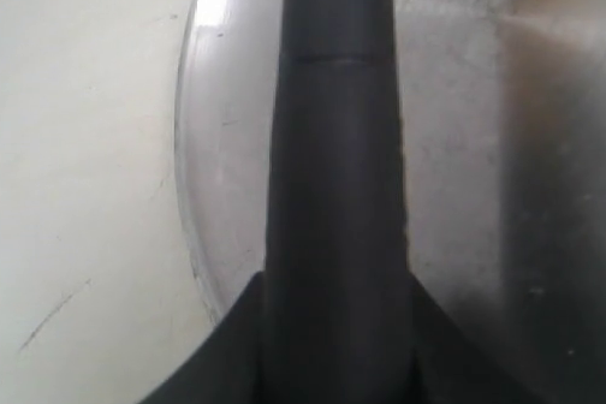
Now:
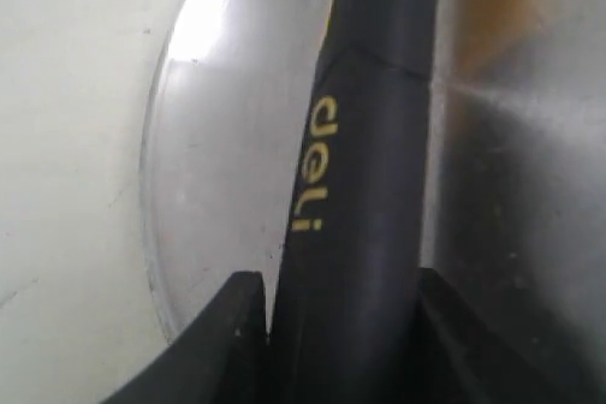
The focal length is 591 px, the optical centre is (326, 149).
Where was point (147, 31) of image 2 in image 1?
[174, 17]
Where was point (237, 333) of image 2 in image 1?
on the gripper
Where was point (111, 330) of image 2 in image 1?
[162, 323]
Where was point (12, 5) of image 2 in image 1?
[46, 12]
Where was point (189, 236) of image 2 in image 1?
[229, 216]
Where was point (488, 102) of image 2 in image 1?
[543, 30]
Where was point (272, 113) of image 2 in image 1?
hidden
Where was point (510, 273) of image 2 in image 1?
[586, 218]
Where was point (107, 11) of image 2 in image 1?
[134, 2]
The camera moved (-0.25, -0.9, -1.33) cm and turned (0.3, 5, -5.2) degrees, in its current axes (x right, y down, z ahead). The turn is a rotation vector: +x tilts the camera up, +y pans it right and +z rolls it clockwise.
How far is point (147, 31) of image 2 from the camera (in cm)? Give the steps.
Same point in image 1: (174, 17)
Lens distortion: small
Corrected for the turn = (174, 17) rotated by (-0.3, -5, 5.2) degrees = (131, 1)
Parallax in y = 1 - 31 = -30 px
Pixels from centre = 1 - 149 = -148 px
Depth = (focal length × move down - pixels from centre × move ahead) / parallax = (591 × (-0.9) - (-148) × (-1.33)) / (-30) = (-531.9 - 196.84) / (-30) = -728.74 / (-30) = 24.3 cm
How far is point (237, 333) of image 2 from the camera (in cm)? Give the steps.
Same point in image 1: it moves with the camera, so can't triangulate
Depth by eye ≈ 9.1 cm
